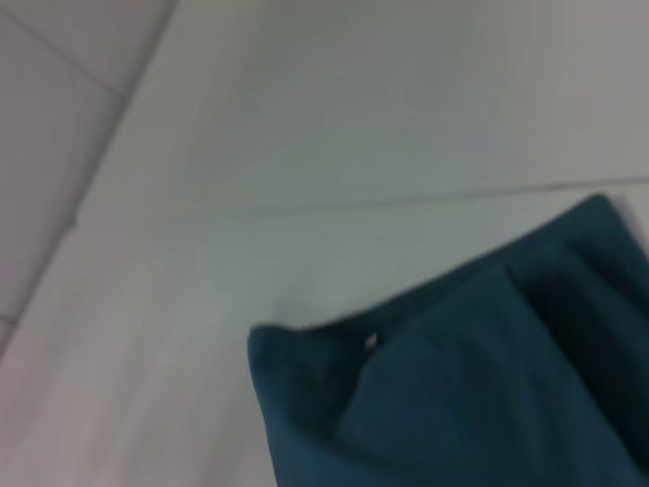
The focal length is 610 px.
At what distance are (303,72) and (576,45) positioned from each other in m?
0.321

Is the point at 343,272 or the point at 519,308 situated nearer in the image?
the point at 519,308

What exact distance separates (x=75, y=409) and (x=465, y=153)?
1.605 feet

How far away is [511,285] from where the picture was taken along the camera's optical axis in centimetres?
41.8

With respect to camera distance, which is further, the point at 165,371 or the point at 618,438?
the point at 165,371

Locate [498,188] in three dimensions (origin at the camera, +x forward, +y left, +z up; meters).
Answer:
(0.471, -0.128, 0.044)

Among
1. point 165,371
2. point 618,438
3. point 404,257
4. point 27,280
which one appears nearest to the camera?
point 618,438

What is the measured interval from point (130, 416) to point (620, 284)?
0.460m

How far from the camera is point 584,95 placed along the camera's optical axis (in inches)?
18.27

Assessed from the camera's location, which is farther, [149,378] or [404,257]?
[149,378]

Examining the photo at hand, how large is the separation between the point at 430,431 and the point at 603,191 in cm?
19.8

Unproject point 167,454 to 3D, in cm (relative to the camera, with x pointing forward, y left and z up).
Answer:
(55.0, 14.5, -18.5)

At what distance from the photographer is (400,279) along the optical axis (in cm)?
48.6

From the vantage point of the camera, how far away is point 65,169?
36.01 inches

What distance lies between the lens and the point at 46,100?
901mm

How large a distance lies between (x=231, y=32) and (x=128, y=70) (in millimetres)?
225

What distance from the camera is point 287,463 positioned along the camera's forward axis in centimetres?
41.7

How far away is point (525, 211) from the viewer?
44.7 cm

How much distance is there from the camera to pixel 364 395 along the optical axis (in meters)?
0.418

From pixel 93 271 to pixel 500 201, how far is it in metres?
0.543

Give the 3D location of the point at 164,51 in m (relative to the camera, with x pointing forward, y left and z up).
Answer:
(0.989, 0.265, 0.311)

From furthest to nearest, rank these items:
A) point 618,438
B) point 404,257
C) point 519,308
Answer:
point 404,257
point 519,308
point 618,438

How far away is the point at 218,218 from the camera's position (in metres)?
0.678
